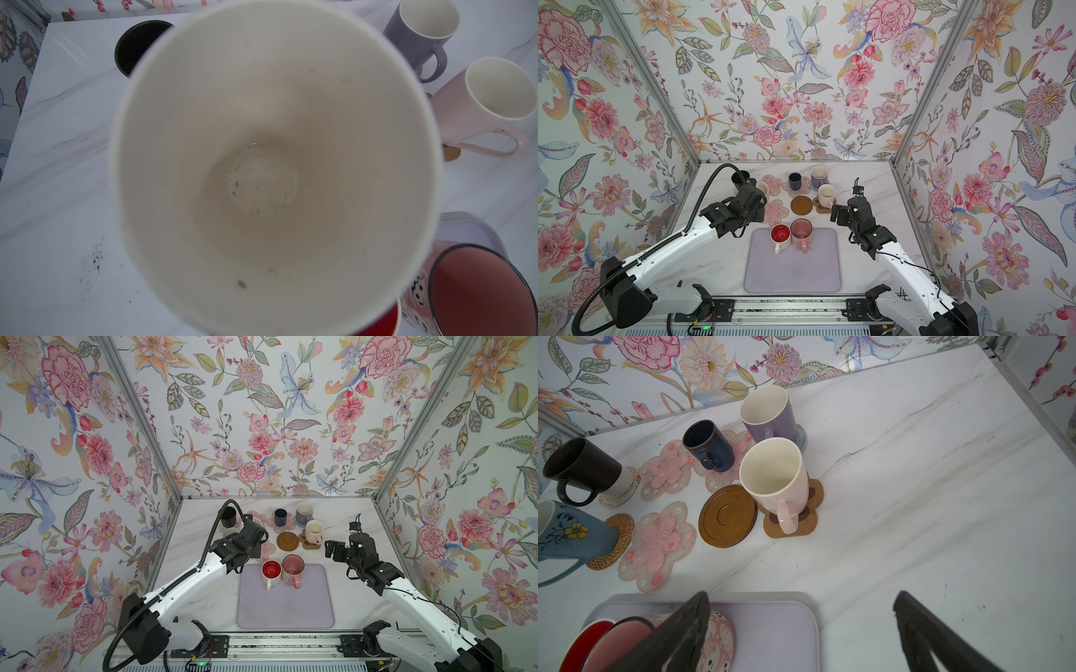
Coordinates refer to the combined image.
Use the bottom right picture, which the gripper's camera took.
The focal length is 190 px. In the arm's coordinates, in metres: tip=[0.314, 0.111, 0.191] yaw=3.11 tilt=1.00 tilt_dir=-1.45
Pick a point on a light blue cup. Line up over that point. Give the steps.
Light blue cup: at (576, 531)
Where the gripper would land: (829, 604)
Error right in the picture ~ -0.394 m
Error up in the picture ~ 0.102 m
Picture right, in the arm's axes = (cos(yaw), sin(yaw)) = (cos(3.11), sin(3.11)) = (-1.000, 0.032)
Picture up, in the arm's axes = (-sin(yaw), cos(yaw)) = (-0.032, -1.000)
Move = error right * picture right + error up * picture up = -0.394 * (-1.000, 0.032) + 0.102 * (-0.032, -1.000) = (0.391, -0.115) m
New position = tip + move = (0.314, 0.111) + (0.391, -0.115) = (0.705, -0.004) m
Length of the move = sqrt(0.391**2 + (-0.115)**2) = 0.408 m
Lined up before the move (within 0.02 m)? 0.408 >= 0.02, so no
